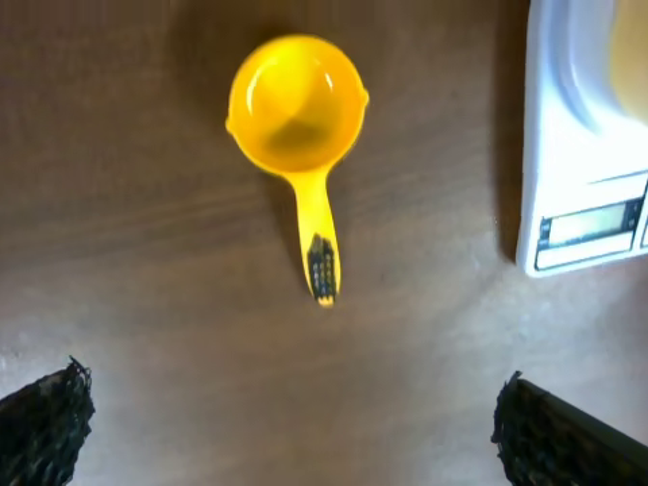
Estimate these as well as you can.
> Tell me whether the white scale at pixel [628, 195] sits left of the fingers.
No
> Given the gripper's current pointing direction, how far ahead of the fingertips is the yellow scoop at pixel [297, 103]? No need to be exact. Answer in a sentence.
Looking down the gripper's axis, the fingertips are behind the yellow scoop at pixel [297, 103] by 17cm.
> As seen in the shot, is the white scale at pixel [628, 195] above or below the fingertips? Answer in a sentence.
In the shot, the white scale at pixel [628, 195] is above the fingertips.
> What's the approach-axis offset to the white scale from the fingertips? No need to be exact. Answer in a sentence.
The axial distance from the jaws to the white scale is 18cm.
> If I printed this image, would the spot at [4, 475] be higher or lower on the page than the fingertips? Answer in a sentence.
In the image, the spot at [4, 475] appears lower than the fingertips.
